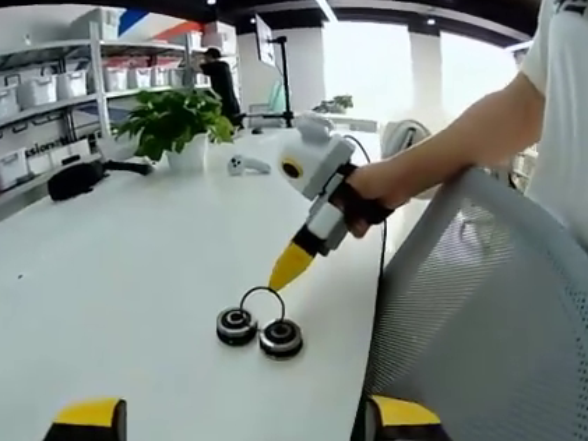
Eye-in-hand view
(1) Could you estimate how far the wheels near (282, 337) is from the camera?
1) 160 millimetres
2) 261 millimetres
Solution: 2
(2) What's the depth of the point at (260, 57) in this frame?
1) 1894 millimetres
2) 8760 millimetres
3) 4073 millimetres
4) 18840 millimetres
Solution: 1
(3) Depth to the point at (266, 73), please.
1) 3111 millimetres
2) 5387 millimetres
3) 9328 millimetres
Solution: 2
